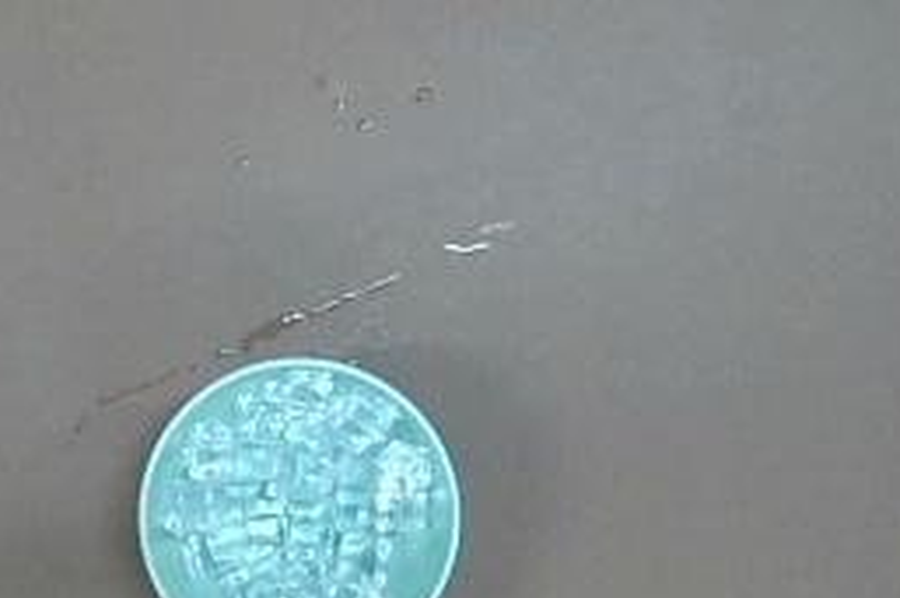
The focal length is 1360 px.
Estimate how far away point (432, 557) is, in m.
0.578
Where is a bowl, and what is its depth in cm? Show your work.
Pixel: (295, 519)
Edges: (138, 517), (460, 517)
Size in pixels = 460 - 138 = 322 px
True size: about 13.6 cm
Distance from the camera = focal length * true size / size in pixels = 1360 * 13.6 / 322 = 57.4 cm
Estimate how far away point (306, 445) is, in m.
0.587
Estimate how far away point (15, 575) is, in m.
0.623
